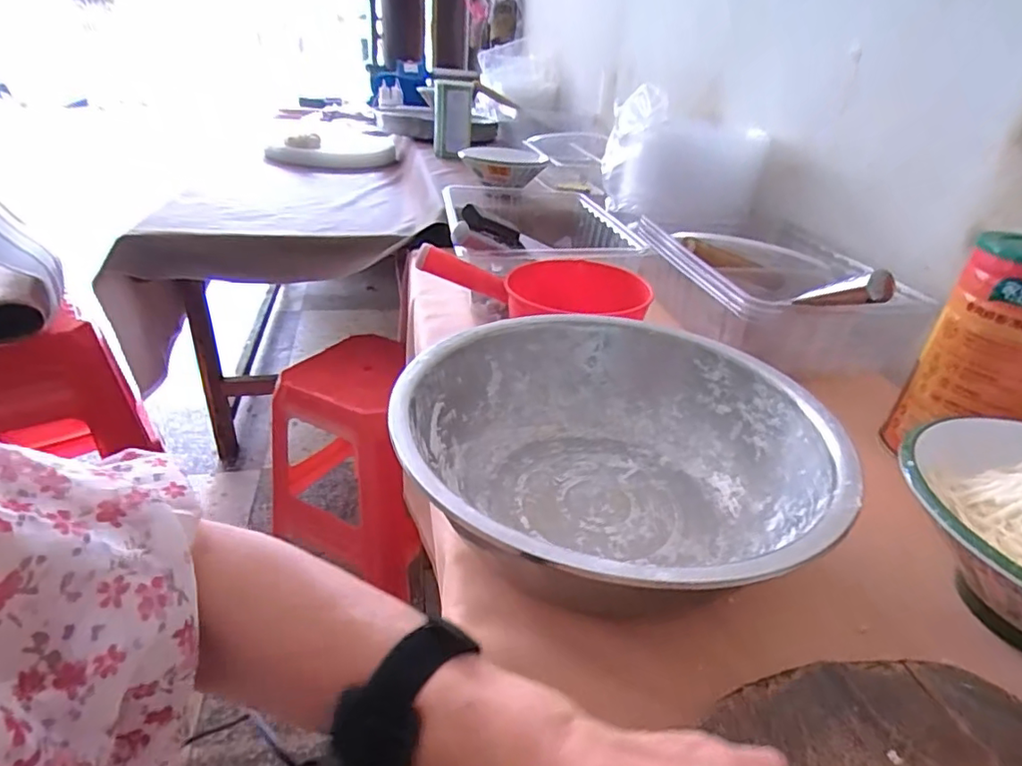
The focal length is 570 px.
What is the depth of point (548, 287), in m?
0.701
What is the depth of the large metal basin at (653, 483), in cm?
47.6
